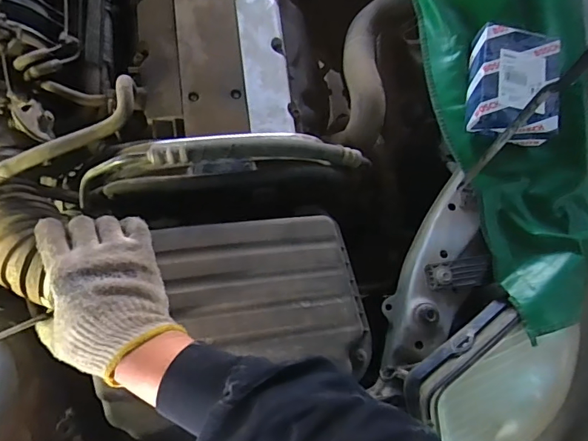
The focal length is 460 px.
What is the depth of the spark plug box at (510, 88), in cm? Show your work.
Endpoints: (514, 27), (514, 144)
Real size ≈ 14.9 cm
Apparent size = 144 - 27 = 117 px
Depth = focal length · real size / apparent size = 460 · 14.9 / 117 = 58.6 cm
